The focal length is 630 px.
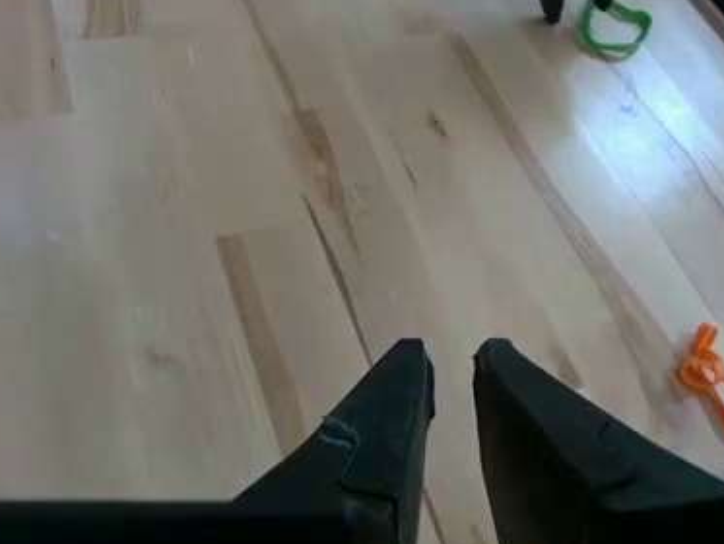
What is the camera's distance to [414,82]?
0.35 m

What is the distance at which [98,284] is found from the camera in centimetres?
25.3

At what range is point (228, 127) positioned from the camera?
30.6cm

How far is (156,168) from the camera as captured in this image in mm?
286

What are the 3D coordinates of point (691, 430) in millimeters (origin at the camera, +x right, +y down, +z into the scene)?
(144, 69, 266)

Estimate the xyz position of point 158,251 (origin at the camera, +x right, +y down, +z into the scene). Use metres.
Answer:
(-0.083, -0.009, 0.264)

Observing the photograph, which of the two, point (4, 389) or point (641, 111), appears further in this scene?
point (641, 111)

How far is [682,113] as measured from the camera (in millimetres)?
379

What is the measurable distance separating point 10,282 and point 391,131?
18.5 cm

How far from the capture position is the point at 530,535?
77 millimetres

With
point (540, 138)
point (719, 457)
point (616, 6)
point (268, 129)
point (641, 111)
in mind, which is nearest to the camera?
point (719, 457)

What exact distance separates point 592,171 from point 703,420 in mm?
141

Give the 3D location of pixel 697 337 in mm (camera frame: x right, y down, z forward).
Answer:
(159, 31, 288)

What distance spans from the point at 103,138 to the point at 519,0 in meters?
0.28

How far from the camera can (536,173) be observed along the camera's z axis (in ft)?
1.08

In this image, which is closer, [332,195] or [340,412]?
[340,412]

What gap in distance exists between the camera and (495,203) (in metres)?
0.31

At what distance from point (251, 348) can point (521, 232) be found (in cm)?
14.3

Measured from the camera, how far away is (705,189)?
1.140 feet

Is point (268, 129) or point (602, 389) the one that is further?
point (268, 129)

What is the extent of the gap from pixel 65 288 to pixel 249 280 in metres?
0.07

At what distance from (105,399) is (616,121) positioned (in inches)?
12.06

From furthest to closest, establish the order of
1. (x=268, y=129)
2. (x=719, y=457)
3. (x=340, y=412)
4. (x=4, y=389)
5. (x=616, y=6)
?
(x=616, y=6), (x=268, y=129), (x=719, y=457), (x=4, y=389), (x=340, y=412)
